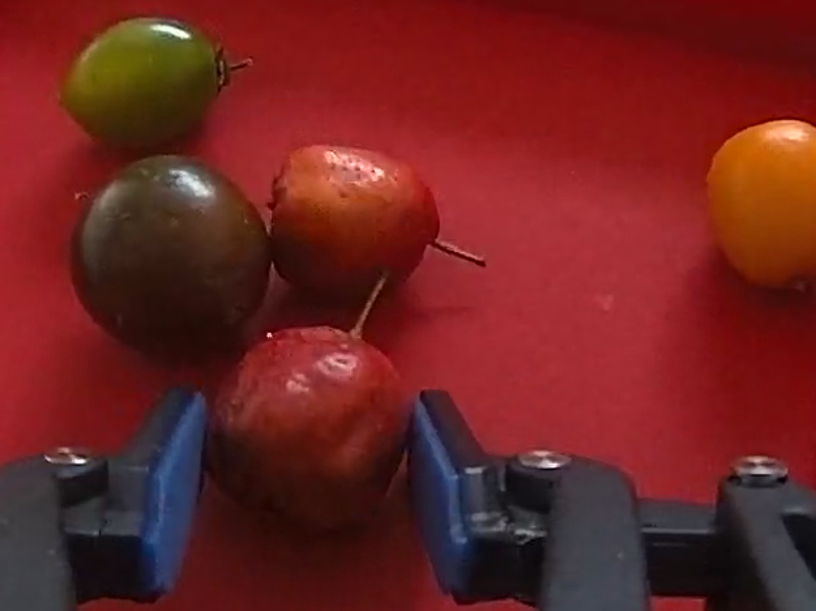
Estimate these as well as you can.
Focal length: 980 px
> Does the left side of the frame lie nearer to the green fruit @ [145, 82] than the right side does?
yes
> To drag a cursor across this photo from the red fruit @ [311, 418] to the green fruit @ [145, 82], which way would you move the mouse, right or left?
left
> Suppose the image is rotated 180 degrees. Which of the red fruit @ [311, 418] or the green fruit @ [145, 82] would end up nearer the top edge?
the red fruit
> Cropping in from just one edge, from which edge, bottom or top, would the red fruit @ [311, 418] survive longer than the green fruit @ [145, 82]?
top
